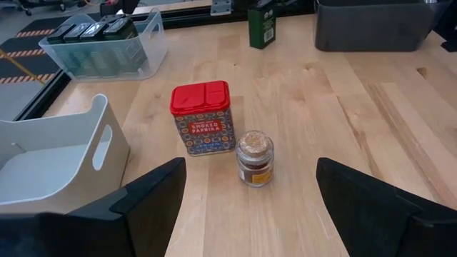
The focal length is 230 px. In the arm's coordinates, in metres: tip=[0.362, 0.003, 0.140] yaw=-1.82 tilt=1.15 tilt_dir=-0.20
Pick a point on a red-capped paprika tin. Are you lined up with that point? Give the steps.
Red-capped paprika tin: at (201, 100)
Spot straight below the gripper: below the image
Error right in the image ≈ -0.049 m
Error up in the image ≈ 0.136 m
Image right, in the arm's axes = (cos(yaw), sin(yaw)) = (cos(-1.82), sin(-1.82)) = (-0.247, -0.969)
Image up, in the arm's axes = (-sin(yaw), cos(yaw)) = (0.969, -0.247)
Move = error right × image right + error up × image up = -0.049 × (-0.247, -0.969) + 0.136 × (0.969, -0.247) = (0.144, 0.014) m
Target = tip + move = (0.362, 0.003) + (0.144, 0.014) = (0.506, 0.017) m
Length of the move = √(0.144² + 0.014²) = 0.145 m
Lined up (within 0.02 m)? 0.145 ≥ 0.02, so no
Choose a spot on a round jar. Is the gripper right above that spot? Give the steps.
Round jar: at (254, 145)
Spot straight below the gripper: below the image
Error right in the image ≈ 0.004 m
Error up in the image ≈ 0.089 m
Image right, in the arm's axes = (cos(yaw), sin(yaw)) = (cos(-1.82), sin(-1.82)) = (-0.247, -0.969)
Image up, in the arm's axes = (-sin(yaw), cos(yaw)) = (0.969, -0.247)
Move = error right × image right + error up × image up = 0.004 × (-0.247, -0.969) + 0.089 × (0.969, -0.247) = (0.085, -0.026) m
Target = tip + move = (0.362, 0.003) + (0.085, -0.026) = (0.447, -0.023) m
Length of the move = √(0.085² + (-0.026)²) = 0.089 m
Lined up (within 0.02 m)? 0.089 ≥ 0.02, so no
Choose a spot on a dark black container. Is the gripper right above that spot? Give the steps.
Dark black container: at (360, 25)
Spot straight below the gripper: below the image
Error right in the image ≈ 0.201 m
Error up in the image ≈ 0.333 m
Image right, in the arm's axes = (cos(yaw), sin(yaw)) = (cos(-1.82), sin(-1.82)) = (-0.247, -0.969)
Image up, in the arm's axes = (-sin(yaw), cos(yaw)) = (0.969, -0.247)
Move = error right × image right + error up × image up = 0.201 × (-0.247, -0.969) + 0.333 × (0.969, -0.247) = (0.273, -0.277) m
Target = tip + move = (0.362, 0.003) + (0.273, -0.277) = (0.635, -0.274) m
Length of the move = √(0.273² + (-0.277)²) = 0.389 m
Lined up (within 0.02 m)? 0.389 ≥ 0.02, so no
